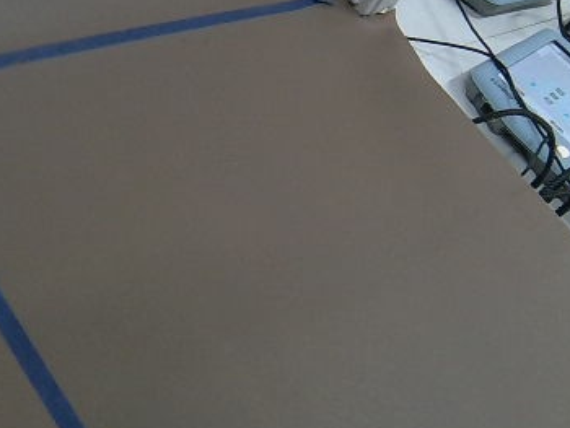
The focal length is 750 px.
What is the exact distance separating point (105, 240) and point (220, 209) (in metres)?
0.075

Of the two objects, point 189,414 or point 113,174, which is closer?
point 189,414

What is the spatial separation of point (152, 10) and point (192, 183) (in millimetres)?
142

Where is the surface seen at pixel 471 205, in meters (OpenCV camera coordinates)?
(0.128, -0.005, 0.531)

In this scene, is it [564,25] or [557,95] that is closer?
[557,95]

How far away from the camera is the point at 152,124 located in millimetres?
436

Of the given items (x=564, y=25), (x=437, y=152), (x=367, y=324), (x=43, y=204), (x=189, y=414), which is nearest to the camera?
(x=189, y=414)

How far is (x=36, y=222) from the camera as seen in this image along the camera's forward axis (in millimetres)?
361

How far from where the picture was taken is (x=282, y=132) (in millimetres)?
485

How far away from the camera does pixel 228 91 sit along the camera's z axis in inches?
19.09

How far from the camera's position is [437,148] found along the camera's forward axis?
0.552 metres

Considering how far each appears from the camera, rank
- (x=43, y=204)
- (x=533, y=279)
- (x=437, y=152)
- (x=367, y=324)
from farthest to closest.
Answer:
(x=437, y=152), (x=533, y=279), (x=367, y=324), (x=43, y=204)

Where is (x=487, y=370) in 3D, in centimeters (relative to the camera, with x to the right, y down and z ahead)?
(11.7, 9.1, 44.5)

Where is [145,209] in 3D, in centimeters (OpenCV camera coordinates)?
(-7.4, -0.3, 39.7)

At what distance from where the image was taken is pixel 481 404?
1.399 ft

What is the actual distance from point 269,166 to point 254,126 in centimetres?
3.2

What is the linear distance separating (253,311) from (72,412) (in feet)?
0.368

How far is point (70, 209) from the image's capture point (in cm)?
37.5

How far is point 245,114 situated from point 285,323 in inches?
5.81

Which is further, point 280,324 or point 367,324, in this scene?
point 367,324

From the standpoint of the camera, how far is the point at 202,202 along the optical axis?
1.374 ft

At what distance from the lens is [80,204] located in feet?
1.244

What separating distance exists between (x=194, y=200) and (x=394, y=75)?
0.765 feet
